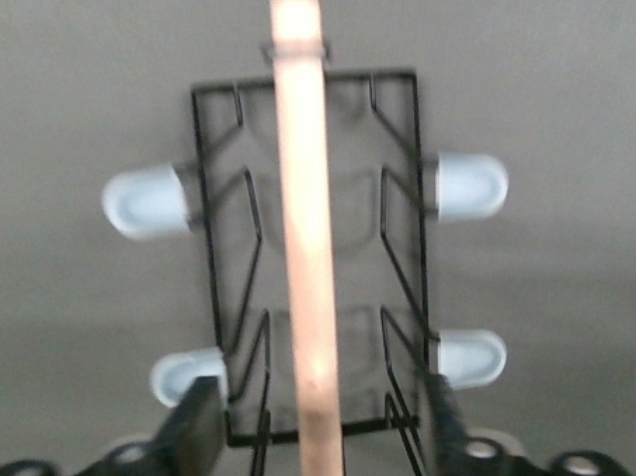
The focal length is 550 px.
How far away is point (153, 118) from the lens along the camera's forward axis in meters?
0.324

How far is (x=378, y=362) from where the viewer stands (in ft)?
1.177

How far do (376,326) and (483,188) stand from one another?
0.112m

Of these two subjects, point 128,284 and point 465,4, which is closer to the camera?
point 465,4

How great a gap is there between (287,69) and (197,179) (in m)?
0.174

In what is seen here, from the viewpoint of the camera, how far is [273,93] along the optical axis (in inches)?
12.78

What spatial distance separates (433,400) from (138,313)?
0.251 metres

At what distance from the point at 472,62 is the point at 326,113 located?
94 millimetres

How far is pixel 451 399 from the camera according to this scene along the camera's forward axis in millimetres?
142

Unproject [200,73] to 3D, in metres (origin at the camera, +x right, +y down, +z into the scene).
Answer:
(-0.069, -0.096, 0.321)

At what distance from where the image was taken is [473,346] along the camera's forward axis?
14.07 inches

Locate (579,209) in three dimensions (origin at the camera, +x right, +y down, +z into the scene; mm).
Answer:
(169, -18, 341)

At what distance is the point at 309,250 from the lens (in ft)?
0.588

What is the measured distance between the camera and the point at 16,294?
0.344 metres

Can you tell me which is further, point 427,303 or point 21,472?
point 427,303

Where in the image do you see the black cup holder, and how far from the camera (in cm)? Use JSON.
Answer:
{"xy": [309, 83], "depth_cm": 17.2}

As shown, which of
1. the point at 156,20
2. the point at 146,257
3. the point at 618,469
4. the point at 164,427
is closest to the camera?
the point at 618,469

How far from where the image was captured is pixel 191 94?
0.321m
